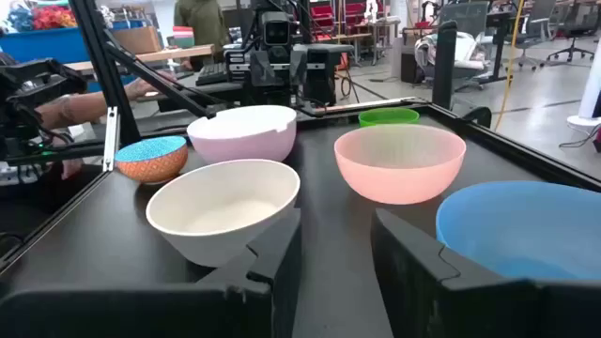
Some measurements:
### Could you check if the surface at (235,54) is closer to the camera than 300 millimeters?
no

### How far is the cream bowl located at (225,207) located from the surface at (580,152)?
3052 millimeters

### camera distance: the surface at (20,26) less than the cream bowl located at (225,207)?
no

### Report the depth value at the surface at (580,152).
2391 millimeters

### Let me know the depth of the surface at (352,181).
422 millimeters

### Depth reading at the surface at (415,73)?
4119 millimeters

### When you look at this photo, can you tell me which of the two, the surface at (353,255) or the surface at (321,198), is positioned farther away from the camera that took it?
the surface at (321,198)

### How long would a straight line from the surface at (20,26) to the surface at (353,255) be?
2645 millimeters

